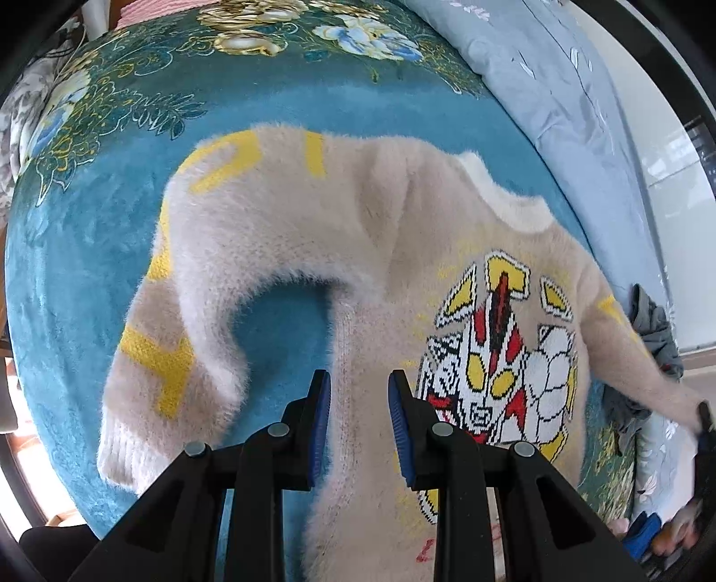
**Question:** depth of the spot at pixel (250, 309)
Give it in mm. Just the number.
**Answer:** 147

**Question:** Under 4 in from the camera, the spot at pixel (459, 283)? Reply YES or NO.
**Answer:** NO.

